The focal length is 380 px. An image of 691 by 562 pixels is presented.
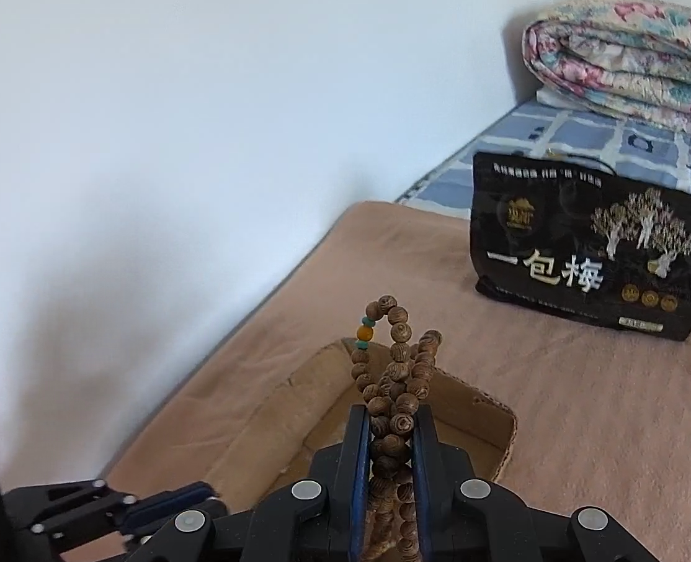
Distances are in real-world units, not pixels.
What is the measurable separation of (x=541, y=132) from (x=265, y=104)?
0.600m

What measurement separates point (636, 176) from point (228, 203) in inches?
24.71

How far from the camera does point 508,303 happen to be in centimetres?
36.6

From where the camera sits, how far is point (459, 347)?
13.56 inches

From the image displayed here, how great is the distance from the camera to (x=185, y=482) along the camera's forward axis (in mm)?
313

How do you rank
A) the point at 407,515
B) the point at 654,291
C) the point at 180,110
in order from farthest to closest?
the point at 180,110, the point at 654,291, the point at 407,515

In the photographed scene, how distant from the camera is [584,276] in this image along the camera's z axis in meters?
0.291

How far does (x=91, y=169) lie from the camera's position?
303mm

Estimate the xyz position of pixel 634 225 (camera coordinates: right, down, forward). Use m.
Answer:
(0.233, -0.052, 0.245)

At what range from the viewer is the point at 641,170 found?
0.499 m

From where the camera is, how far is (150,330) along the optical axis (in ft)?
1.290

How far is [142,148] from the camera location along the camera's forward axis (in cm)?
33.7

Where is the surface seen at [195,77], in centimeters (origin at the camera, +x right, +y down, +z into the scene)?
(-16.7, -22.1, 35.0)

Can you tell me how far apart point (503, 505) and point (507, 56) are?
102.3 cm

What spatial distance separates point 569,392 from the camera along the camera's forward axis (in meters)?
0.272

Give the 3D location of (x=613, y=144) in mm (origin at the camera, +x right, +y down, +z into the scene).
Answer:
(523, -292, 592)

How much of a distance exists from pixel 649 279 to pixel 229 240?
0.443 m

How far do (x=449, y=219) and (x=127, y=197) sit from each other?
0.393m

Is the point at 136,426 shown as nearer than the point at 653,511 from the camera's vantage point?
No

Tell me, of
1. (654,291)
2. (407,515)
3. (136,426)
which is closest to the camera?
(407,515)

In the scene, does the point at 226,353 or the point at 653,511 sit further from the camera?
the point at 226,353

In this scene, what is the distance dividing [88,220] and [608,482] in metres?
0.509
